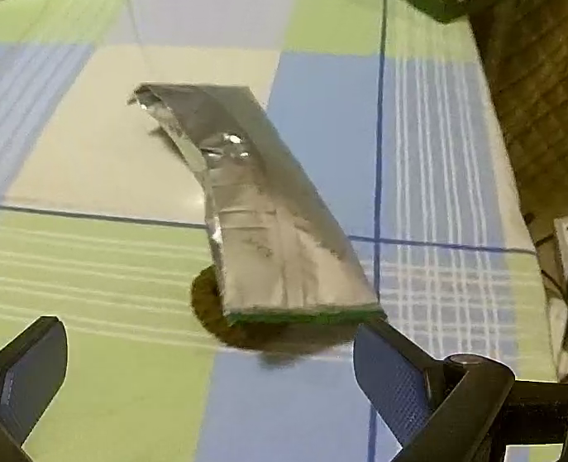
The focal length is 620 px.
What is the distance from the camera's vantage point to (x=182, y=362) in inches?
11.17

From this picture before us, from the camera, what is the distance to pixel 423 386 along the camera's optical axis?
98 millimetres

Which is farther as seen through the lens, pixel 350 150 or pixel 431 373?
pixel 350 150

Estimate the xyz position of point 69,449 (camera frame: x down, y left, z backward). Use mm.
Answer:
(99, 93, -252)

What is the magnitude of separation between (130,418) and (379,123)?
240 mm

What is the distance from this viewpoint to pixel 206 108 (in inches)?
13.30

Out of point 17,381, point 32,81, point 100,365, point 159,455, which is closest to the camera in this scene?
point 17,381

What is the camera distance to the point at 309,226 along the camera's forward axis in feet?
0.98

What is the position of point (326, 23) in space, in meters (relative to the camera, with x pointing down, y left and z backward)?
(-0.162, -0.035, -0.468)

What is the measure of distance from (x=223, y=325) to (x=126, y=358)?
0.05 meters

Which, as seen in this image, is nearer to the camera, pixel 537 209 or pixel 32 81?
pixel 32 81

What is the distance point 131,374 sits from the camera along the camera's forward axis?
0.915ft

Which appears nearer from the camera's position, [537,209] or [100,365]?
[100,365]

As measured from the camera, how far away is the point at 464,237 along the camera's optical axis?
1.098 feet

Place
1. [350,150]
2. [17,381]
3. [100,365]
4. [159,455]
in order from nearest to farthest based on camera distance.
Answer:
[17,381], [159,455], [100,365], [350,150]

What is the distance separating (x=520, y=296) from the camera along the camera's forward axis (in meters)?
0.31

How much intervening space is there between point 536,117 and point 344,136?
419 mm

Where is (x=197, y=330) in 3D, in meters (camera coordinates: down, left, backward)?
(0.049, 0.041, -0.295)

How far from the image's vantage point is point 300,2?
48.8 cm

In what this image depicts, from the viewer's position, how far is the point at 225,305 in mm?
258

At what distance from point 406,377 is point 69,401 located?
0.682 feet

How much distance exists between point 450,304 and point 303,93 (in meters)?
0.18

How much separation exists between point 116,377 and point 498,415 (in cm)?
22.6
